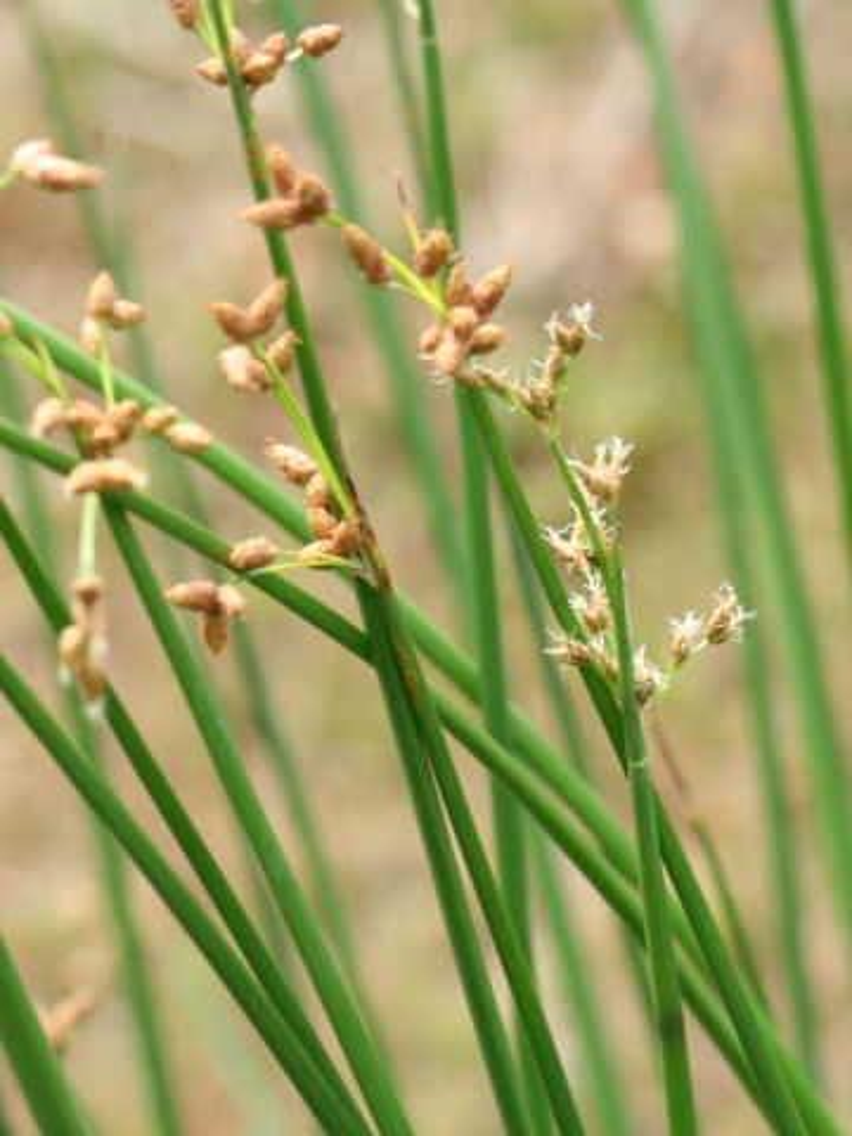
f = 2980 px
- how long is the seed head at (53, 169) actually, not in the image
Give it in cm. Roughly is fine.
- 1 cm
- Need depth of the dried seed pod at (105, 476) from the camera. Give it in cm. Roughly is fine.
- 33 cm
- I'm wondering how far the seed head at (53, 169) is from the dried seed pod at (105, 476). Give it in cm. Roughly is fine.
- 4 cm
